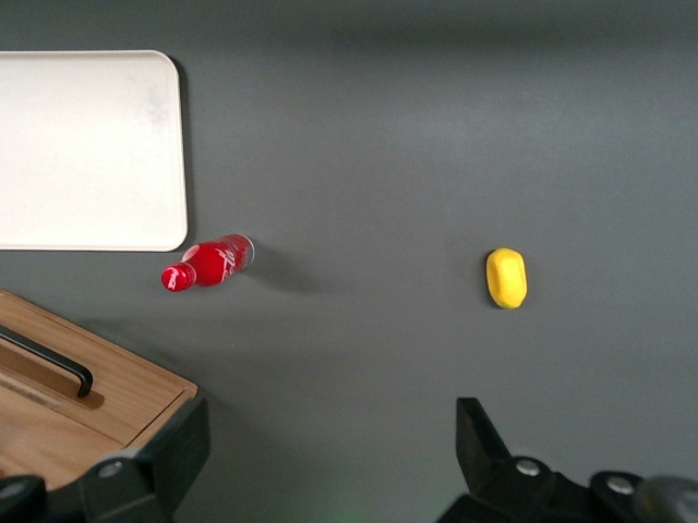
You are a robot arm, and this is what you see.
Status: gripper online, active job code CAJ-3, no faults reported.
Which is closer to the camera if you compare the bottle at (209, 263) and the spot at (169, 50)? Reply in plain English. The bottle at (209, 263) is closer.
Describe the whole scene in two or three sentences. A plain grey surface fills most of the view, with a white panel with rounded corners at the upper left and a red bottle lying on its side near it. A small yellow object sits by itself on the right. A wooden item with a handle is partly visible at the lower left, and dark gripper parts reach in along the bottom.
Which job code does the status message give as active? CAJ-3
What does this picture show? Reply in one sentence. It shows a grey surface with a small red bottle, a yellow object, a white rounded panel and part of a wooden item with a black handle, with black gripper parts at the bottom edge.
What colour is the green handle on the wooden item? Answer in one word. Black
